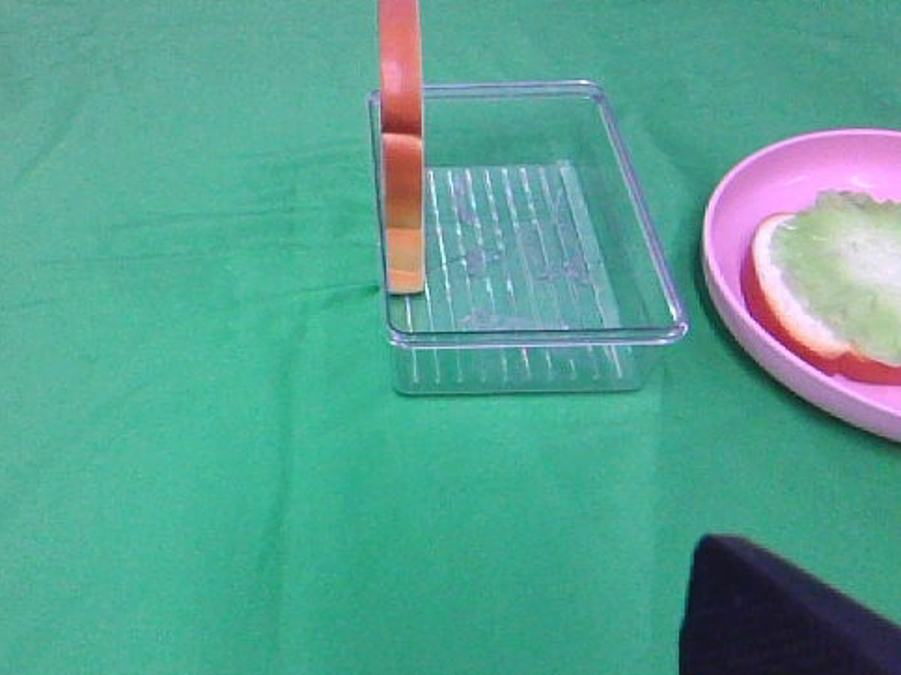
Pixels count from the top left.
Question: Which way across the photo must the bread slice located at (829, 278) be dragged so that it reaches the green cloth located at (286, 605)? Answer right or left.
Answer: Left

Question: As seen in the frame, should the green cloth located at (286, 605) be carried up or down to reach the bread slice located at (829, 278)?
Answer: Up

